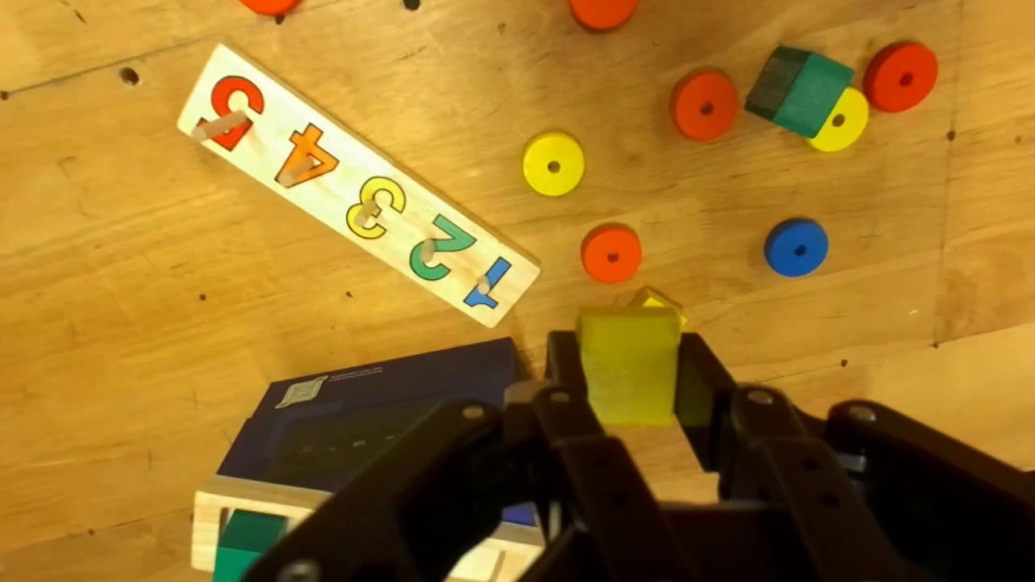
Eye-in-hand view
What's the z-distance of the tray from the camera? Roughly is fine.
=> I'd say 28cm.
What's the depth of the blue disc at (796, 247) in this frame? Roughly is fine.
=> It's about 38cm away.
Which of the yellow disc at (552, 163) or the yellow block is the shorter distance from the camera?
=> That would be the yellow block.
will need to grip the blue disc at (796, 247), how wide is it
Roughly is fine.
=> That'd be about 4cm.
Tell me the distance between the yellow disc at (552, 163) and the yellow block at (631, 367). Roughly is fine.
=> Looks like 21cm.
